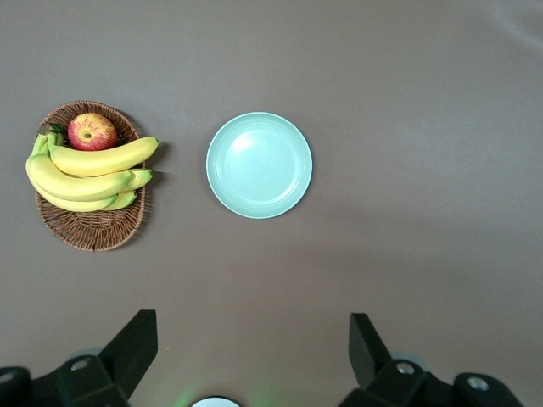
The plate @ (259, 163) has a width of 199 mm.
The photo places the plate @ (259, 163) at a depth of 638 mm.
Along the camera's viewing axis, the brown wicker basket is 653 mm out.
